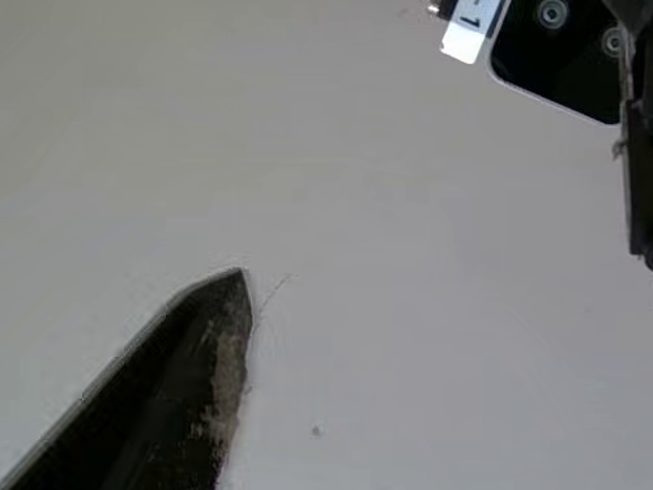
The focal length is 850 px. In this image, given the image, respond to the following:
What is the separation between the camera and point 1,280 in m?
0.525

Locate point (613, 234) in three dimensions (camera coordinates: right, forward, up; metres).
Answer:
(0.212, 0.610, 0.010)

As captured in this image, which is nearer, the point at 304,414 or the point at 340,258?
the point at 304,414

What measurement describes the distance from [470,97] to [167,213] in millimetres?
243

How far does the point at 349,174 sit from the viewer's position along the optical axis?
0.599m

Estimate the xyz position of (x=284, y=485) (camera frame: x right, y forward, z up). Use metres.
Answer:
(-0.023, 0.488, -0.137)

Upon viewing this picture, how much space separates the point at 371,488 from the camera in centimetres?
49.3

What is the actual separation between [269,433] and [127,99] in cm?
24.1

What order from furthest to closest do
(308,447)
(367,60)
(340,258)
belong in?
(367,60)
(340,258)
(308,447)

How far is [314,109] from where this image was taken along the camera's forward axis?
621 mm

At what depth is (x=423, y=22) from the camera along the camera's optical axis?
0.680 metres

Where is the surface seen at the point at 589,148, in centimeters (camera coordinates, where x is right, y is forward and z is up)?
(20.4, 64.7, 7.7)

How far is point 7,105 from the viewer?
1.907 ft

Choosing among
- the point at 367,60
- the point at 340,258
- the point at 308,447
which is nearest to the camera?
the point at 308,447

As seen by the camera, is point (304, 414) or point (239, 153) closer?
point (304, 414)

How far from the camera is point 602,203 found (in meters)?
0.624

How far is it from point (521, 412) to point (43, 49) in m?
0.386

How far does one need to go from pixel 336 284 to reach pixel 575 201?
0.197 m

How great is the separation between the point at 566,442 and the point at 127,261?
0.961 ft

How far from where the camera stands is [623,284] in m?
0.590

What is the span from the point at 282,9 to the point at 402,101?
0.360ft

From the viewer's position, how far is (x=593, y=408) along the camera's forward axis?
1.769 feet
